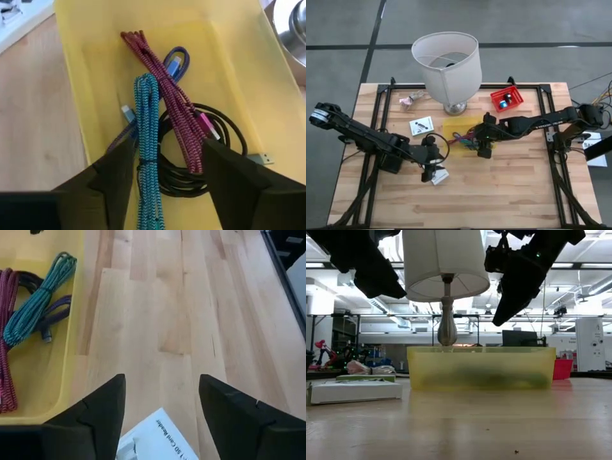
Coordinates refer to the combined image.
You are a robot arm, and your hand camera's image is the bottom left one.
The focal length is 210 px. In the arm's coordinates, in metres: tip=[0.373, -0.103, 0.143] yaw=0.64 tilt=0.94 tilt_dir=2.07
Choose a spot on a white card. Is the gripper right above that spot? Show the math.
White card: pixel (155, 437)
Where the gripper would land: (130, 434)
Gap right in the image ~ 0.029 m
Gap up in the image ~ -0.003 m
Image right, in the arm's axes = (cos(yaw), sin(yaw)) = (cos(0.64), sin(0.64)) = (0.802, 0.597)
Image up, in the arm's axes = (-sin(yaw), cos(yaw)) = (-0.597, 0.802)
Move = gap right * image right + gap up * image up = 0.029 * (0.802, 0.597) + (-0.003) * (-0.597, 0.802) = (0.025, 0.015) m
Goal = tip + move = (0.373, -0.103) + (0.025, 0.015) = (0.398, -0.088) m
Distance to move = sqrt(0.025**2 + 0.015**2) = 0.029 m
Lined up (within 0.02 m)? 0.029 >= 0.02, so no
